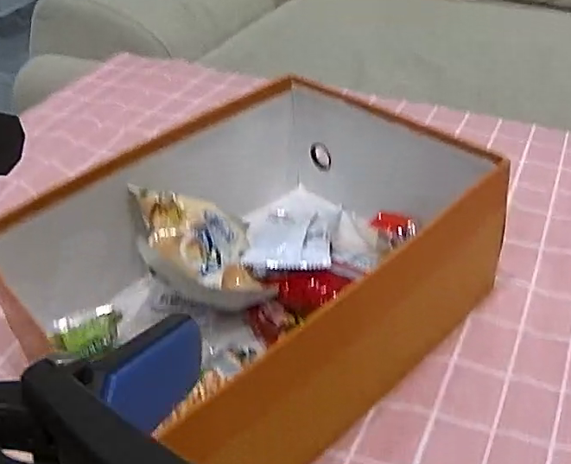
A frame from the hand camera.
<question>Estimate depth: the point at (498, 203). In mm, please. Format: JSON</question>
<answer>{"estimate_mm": 418}</answer>
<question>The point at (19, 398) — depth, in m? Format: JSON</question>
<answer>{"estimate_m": 0.091}</answer>
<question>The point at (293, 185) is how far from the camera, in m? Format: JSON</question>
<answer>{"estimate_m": 0.594}</answer>
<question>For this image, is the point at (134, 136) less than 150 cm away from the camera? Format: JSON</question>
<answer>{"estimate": true}</answer>
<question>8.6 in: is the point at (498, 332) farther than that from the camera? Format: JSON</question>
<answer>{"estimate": true}</answer>
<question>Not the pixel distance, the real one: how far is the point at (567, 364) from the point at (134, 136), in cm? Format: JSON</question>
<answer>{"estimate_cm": 50.6}</answer>
